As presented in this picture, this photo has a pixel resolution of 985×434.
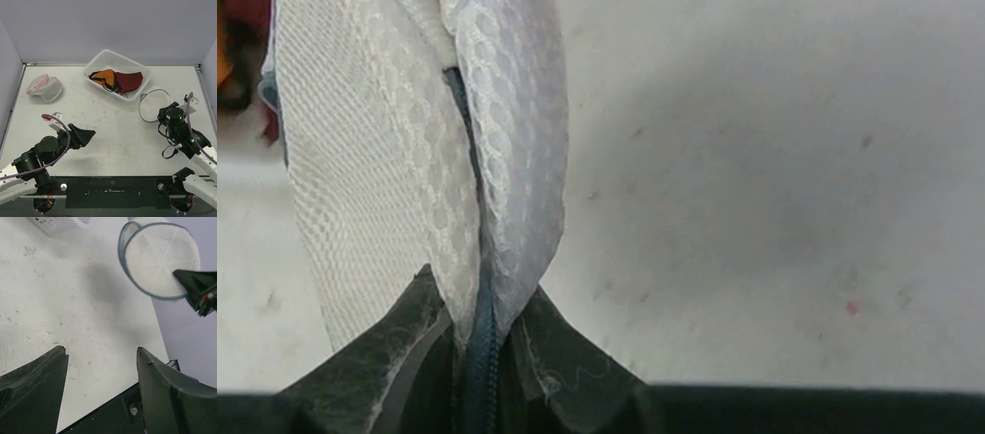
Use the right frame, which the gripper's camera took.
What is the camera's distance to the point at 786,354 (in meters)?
0.32

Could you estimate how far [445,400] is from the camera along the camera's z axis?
0.328 ft

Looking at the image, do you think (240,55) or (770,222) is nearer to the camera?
(770,222)

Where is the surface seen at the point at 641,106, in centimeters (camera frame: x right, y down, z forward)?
(2.0, -6.0, 36.8)

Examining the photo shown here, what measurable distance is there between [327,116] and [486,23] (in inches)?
2.63

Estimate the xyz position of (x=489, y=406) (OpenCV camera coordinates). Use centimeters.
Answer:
(-1.6, 2.7, 9.6)

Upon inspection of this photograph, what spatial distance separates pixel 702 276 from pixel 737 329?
2.9cm

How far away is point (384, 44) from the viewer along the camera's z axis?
0.10 m

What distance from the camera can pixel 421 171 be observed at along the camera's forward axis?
99 mm

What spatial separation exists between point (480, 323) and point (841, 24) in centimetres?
29.7

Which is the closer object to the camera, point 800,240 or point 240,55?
point 800,240

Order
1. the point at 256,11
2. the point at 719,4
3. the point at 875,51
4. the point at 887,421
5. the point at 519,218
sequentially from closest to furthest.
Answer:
the point at 887,421
the point at 519,218
the point at 875,51
the point at 719,4
the point at 256,11

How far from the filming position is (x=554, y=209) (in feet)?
0.34

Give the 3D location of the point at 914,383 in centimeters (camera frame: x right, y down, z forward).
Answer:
(12.7, 6.8, 30.3)

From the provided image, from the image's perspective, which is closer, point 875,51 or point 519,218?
point 519,218

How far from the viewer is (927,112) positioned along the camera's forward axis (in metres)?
0.32

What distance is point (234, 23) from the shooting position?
41.7cm

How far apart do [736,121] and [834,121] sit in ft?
0.14

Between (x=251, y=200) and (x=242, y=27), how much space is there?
0.408 feet

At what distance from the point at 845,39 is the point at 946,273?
11.6 centimetres

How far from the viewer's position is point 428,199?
9.8 centimetres

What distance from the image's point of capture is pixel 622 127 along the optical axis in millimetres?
369

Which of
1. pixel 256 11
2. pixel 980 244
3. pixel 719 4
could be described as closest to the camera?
pixel 980 244
